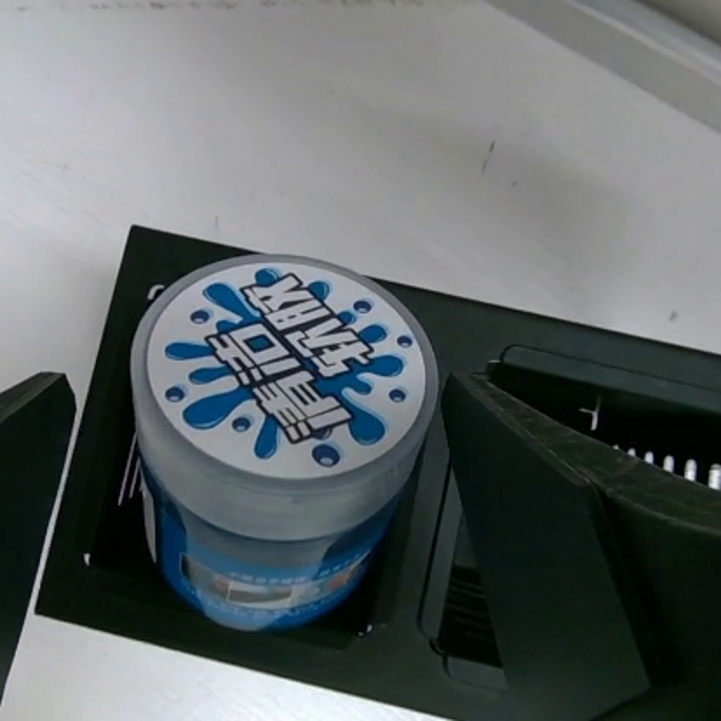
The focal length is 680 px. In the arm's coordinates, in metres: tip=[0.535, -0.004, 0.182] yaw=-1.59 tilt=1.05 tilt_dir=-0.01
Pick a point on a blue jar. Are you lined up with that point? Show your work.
Blue jar: pixel (281, 443)
Spot straight below the gripper: (255, 386)
Offset right in the picture ≈ 0.005 m
Offset up in the picture ≈ -0.012 m
Picture right, in the arm's axes = (cos(yaw), sin(yaw)) = (cos(-1.59), sin(-1.59)) = (-0.019, -1.000)
Picture up, in the arm's axes = (-sin(yaw), cos(yaw)) = (1.000, -0.019)
Move = offset right · picture right + offset up · picture up = 0.005 · (-0.019, -1.000) + (-0.012) · (1.000, -0.019) = (-0.012, -0.005) m
Target = tip + move = (0.535, -0.004) + (-0.012, -0.005) = (0.523, -0.009) m
Distance to move = √((-0.012)² + (-0.005)²) = 0.013 m
Lined up (within 0.02 m)? 0.013 < 0.02, so yes
